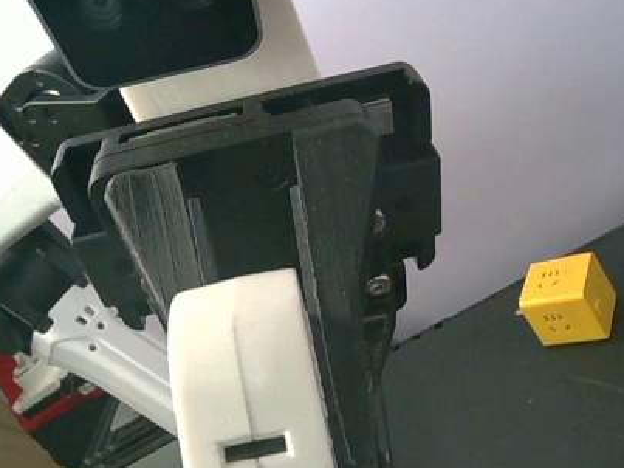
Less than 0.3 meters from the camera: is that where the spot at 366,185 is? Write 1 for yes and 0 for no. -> 1
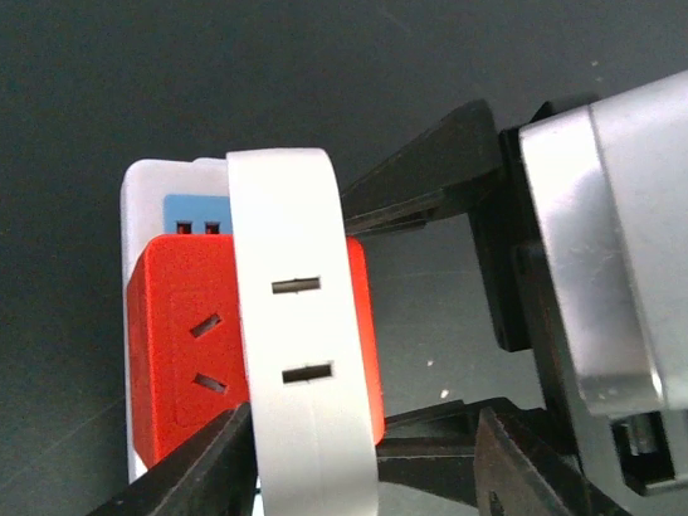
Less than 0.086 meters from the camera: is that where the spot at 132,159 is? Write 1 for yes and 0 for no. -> 0
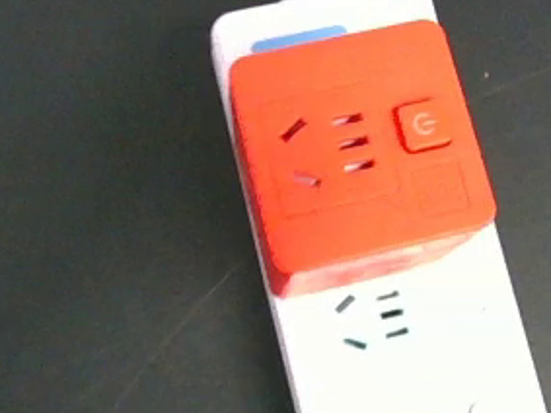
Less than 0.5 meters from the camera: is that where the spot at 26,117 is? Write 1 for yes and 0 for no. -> 1
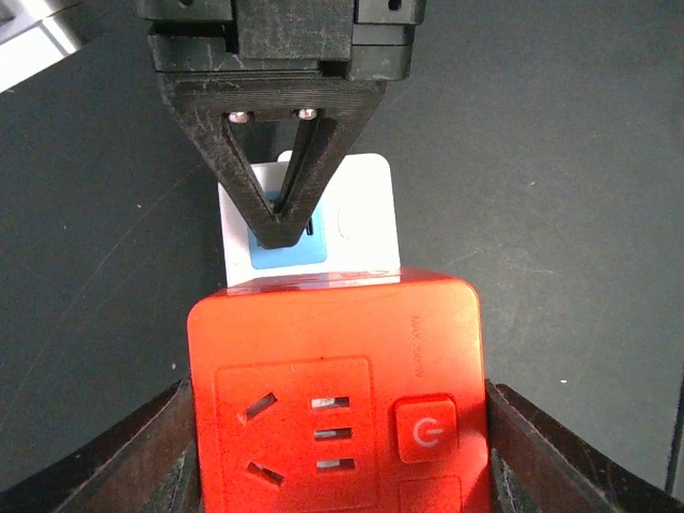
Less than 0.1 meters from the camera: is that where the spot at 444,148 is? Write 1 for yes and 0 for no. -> 0
